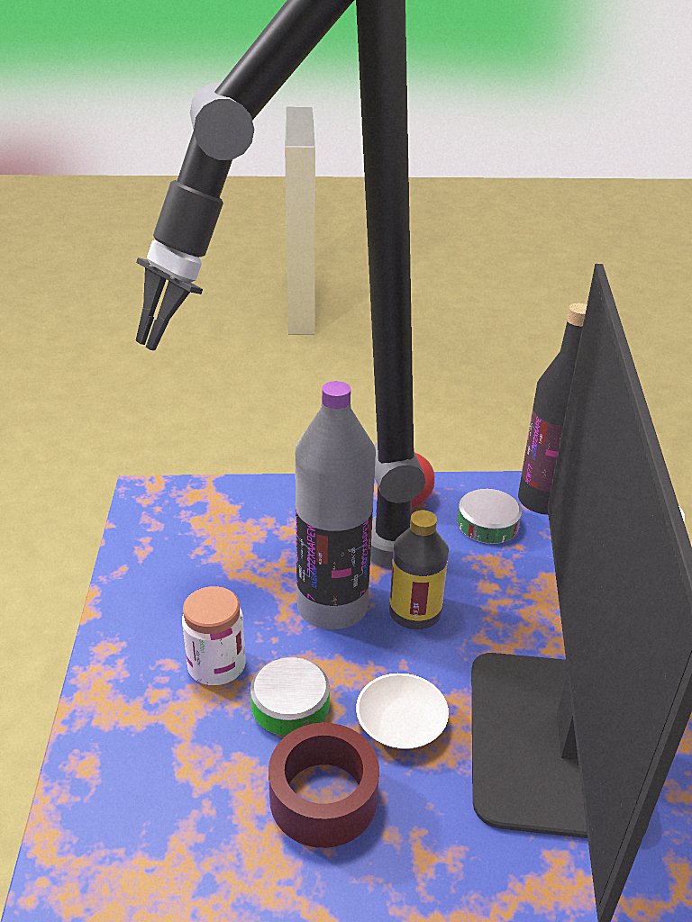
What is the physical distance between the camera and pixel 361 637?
1.061m

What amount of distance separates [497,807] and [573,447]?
369mm

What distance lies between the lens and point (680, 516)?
0.572 m

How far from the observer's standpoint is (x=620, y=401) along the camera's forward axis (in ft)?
2.416

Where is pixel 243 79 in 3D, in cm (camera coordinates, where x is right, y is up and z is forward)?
(-9.6, 35.7, 83.5)

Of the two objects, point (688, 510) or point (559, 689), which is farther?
point (688, 510)

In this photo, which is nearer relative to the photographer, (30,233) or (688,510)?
(688,510)

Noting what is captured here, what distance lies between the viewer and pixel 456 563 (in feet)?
3.837

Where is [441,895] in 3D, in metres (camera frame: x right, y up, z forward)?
(0.086, -0.394, 0.808)

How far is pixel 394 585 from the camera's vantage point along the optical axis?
1.056 meters

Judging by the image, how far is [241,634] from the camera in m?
0.975

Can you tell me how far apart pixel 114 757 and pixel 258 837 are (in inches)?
6.98

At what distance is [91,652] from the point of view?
1032 mm

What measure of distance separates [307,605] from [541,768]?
0.321 m

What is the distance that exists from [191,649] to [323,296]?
3.134 meters

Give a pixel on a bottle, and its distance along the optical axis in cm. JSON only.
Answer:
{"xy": [333, 513], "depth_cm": 96.4}

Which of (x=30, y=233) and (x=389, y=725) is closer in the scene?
(x=389, y=725)

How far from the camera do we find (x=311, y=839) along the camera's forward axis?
83.6cm

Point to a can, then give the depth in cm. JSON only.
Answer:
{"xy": [489, 516], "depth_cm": 119.4}
